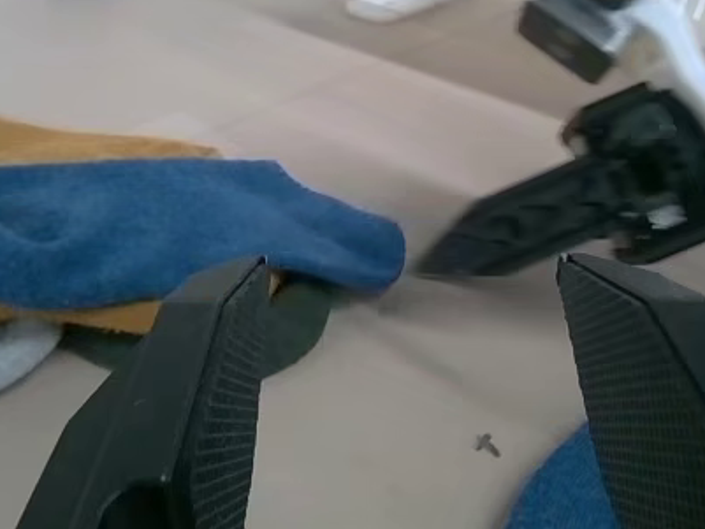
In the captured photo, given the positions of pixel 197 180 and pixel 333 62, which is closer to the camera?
pixel 197 180

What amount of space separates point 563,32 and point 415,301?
107mm

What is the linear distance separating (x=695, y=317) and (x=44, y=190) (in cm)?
21.0

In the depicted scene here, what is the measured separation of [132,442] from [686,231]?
21.9cm

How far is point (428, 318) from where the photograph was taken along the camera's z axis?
24.7cm

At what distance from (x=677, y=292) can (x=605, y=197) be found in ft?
0.529

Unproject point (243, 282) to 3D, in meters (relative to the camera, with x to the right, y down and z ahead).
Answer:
(-0.014, 0.002, 0.090)

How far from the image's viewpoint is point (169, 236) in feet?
0.759

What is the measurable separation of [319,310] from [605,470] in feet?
0.524

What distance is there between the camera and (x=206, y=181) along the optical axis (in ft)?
0.878

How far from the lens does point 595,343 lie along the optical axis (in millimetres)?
94

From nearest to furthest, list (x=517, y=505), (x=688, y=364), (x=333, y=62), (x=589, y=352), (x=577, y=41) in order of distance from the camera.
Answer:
(x=688, y=364) < (x=589, y=352) < (x=517, y=505) < (x=577, y=41) < (x=333, y=62)

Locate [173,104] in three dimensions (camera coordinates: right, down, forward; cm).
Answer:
(-9.8, -8.8, 37.2)

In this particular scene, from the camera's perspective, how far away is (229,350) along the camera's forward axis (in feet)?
0.251

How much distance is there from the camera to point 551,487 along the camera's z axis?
18.9 centimetres

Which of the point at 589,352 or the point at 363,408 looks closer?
the point at 589,352

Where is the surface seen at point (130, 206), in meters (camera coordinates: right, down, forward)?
(-0.076, -0.020, 0.235)

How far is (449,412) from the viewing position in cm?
21.4

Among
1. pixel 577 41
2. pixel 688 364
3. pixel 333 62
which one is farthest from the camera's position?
pixel 333 62

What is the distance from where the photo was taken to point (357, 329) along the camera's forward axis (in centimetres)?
24.1

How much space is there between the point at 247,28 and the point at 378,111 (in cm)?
15.6

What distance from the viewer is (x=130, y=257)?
8.64 inches

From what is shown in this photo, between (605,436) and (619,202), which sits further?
(619,202)
